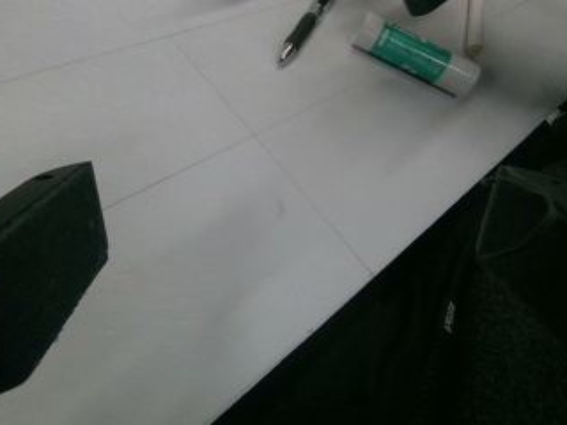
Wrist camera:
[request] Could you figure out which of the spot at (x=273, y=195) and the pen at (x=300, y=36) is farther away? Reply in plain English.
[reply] My answer is the pen at (x=300, y=36).
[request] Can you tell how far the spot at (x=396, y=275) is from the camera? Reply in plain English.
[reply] 234 mm from the camera.
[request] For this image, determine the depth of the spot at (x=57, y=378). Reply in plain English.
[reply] Around 142 mm.
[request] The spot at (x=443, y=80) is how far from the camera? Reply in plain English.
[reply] About 298 mm from the camera.
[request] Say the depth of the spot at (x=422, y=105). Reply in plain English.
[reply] Maybe 296 mm.
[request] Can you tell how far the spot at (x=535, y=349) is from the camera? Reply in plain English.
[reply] Close to 214 mm.
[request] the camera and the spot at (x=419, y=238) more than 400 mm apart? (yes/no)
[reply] No.
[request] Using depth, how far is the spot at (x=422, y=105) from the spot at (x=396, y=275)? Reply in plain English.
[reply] My estimate is 140 mm.
